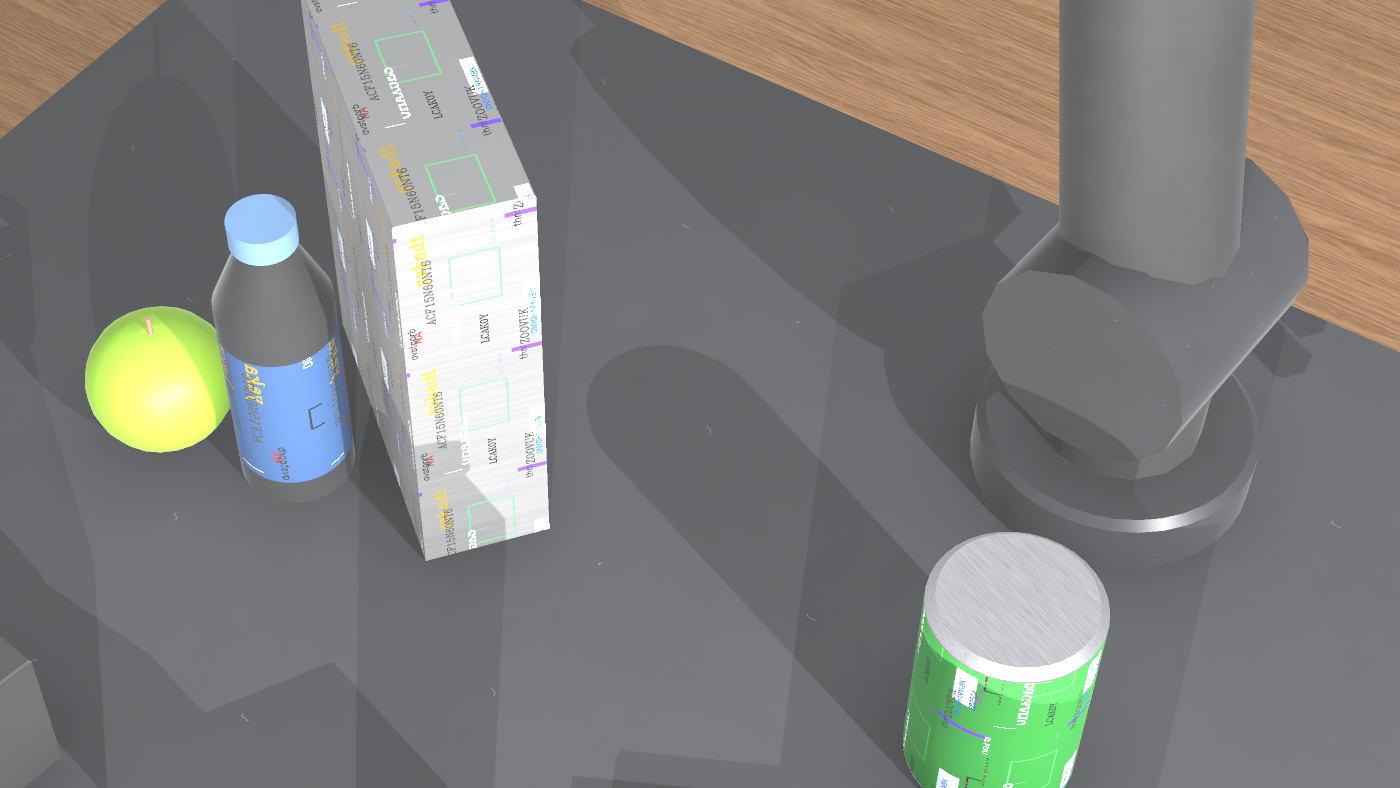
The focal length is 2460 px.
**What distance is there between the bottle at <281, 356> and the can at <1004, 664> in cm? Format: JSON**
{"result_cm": 34.1}

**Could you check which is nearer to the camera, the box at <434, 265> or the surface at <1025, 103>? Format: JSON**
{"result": "box at <434, 265>"}

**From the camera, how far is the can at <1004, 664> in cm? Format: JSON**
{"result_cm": 95.4}

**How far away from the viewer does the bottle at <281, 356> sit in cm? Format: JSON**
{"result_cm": 106.3}

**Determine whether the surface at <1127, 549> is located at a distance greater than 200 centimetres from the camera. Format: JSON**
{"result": false}

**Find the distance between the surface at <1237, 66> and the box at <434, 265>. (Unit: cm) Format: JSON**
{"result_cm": 32.6}

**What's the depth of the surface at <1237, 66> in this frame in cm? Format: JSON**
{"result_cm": 96.2}

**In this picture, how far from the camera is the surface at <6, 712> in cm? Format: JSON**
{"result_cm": 99.7}

